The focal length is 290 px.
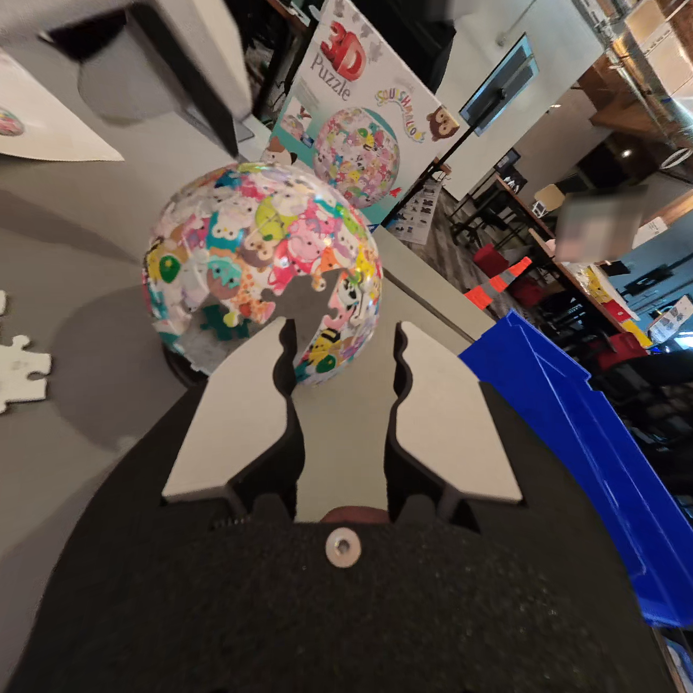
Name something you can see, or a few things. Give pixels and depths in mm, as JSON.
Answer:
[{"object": "paper sheet", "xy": [48, 123], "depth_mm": 229}, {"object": "ball", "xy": [258, 240], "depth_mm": 114}, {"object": "puzzle box", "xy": [356, 123], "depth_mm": 371}]

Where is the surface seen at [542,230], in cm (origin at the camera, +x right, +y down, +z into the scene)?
(235.3, -139.4, 349.3)

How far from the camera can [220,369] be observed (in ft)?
0.310

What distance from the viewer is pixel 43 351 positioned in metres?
0.149

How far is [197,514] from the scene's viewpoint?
57 mm

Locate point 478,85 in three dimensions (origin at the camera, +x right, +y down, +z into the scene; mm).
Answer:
(2251, -4456, 4961)

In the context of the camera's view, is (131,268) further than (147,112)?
Yes

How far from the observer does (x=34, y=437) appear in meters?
0.131

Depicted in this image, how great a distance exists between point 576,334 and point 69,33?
12.310 ft

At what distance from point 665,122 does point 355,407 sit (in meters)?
7.661

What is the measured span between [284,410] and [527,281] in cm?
513.7

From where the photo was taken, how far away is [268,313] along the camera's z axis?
11.9 cm

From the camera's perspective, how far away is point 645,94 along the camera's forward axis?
14.403ft

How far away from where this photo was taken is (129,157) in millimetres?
262

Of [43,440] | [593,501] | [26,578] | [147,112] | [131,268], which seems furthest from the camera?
[593,501]

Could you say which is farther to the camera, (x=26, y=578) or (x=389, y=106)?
(x=389, y=106)

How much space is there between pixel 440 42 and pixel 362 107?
132.4 cm

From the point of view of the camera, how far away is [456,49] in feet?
15.415
